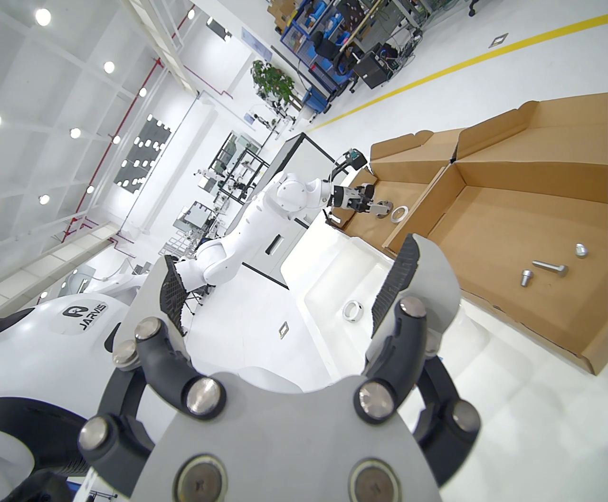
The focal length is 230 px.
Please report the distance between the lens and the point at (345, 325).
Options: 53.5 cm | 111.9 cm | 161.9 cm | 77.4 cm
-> 53.5 cm
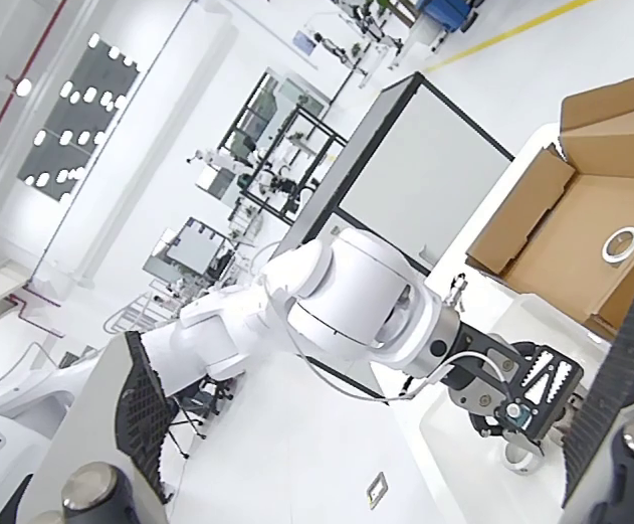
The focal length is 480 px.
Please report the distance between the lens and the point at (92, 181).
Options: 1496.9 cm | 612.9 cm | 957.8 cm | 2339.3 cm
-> 612.9 cm
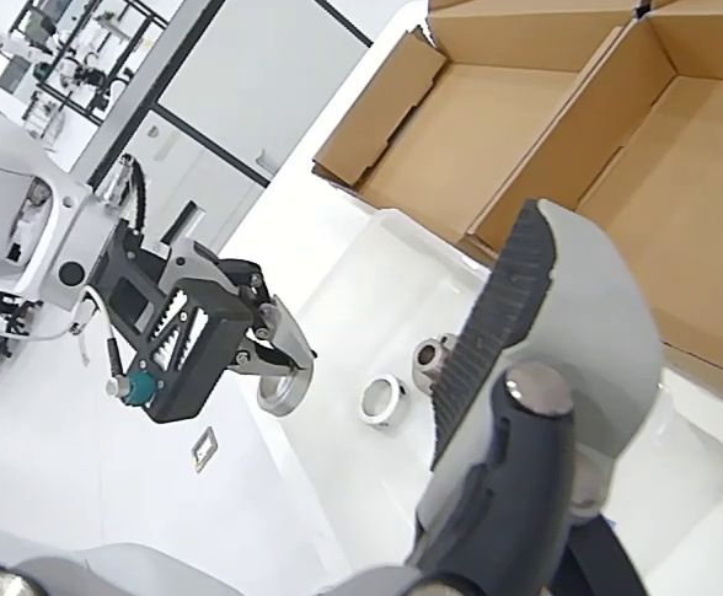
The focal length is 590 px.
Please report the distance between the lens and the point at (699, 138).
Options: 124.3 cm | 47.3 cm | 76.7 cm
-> 47.3 cm
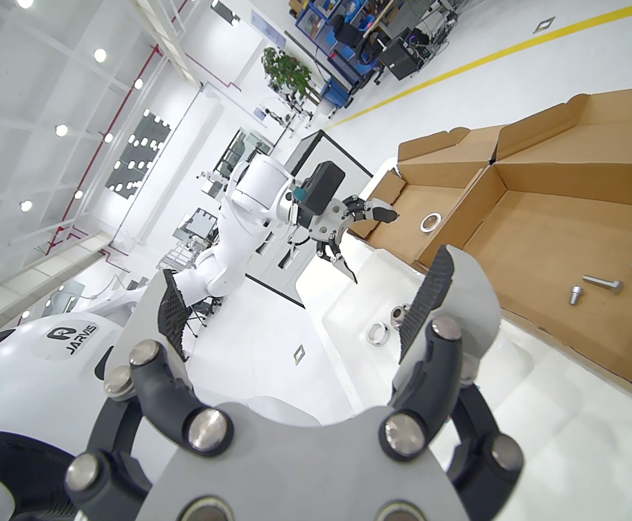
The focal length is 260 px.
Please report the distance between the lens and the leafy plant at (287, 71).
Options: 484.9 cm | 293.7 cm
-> 484.9 cm
